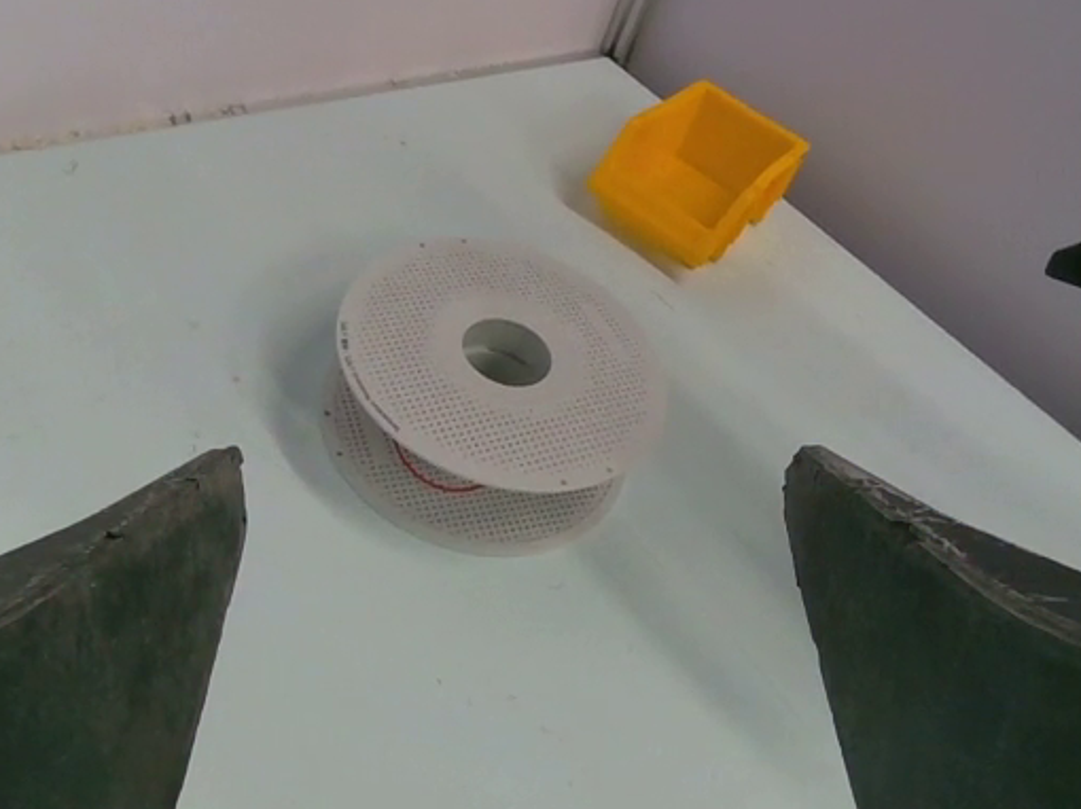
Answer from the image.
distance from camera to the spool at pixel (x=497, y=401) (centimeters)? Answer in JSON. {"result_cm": 50.6}
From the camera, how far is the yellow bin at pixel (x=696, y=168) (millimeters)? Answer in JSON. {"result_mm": 876}
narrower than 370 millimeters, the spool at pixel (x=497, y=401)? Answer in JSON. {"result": true}
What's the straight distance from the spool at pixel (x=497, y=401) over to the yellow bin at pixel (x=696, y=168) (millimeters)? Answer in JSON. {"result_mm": 459}
